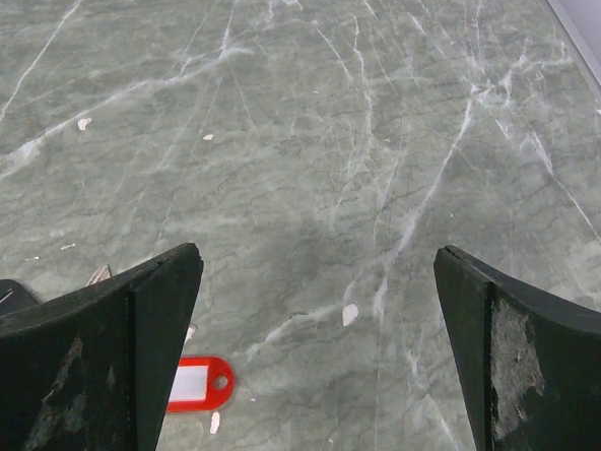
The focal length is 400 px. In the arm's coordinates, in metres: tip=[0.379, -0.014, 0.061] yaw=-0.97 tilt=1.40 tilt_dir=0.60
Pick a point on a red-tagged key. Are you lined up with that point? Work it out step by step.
Red-tagged key: at (204, 382)
Going straight down, the gripper lands at: (321, 294)
Offset right in the image ≈ -0.050 m
Offset up in the image ≈ -0.042 m
Image right, in the arm's axes = (cos(yaw), sin(yaw)) = (cos(-0.97), sin(-0.97)) = (0.565, -0.825)
Image up, in the arm's axes = (-sin(yaw), cos(yaw)) = (0.825, 0.565)
Move = offset right × image right + offset up × image up = -0.050 × (0.565, -0.825) + (-0.042) × (0.825, 0.565) = (-0.063, 0.018) m
Goal = tip + move = (0.379, -0.014) + (-0.063, 0.018) = (0.316, 0.004) m
Distance to move = √((-0.063)² + 0.018²) = 0.066 m
Lined up (within 0.02 m)? 0.066 ≥ 0.02, so no
